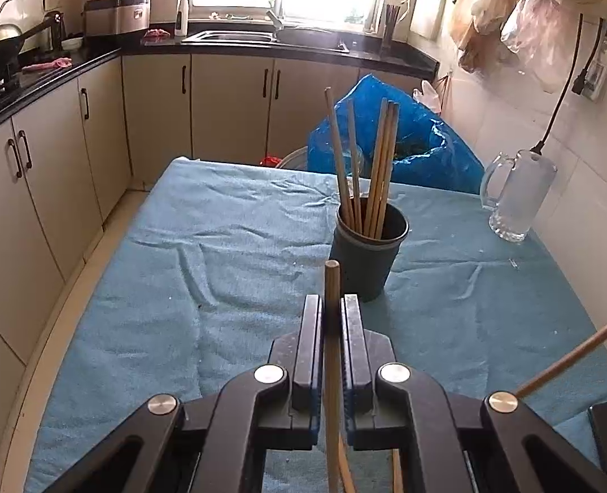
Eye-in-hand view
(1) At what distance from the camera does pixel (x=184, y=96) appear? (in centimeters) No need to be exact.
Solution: Around 140 cm
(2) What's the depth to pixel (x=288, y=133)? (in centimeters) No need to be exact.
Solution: Around 152 cm
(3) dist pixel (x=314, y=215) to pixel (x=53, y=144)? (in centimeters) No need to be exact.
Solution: Around 102 cm
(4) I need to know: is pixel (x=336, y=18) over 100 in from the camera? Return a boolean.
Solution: False
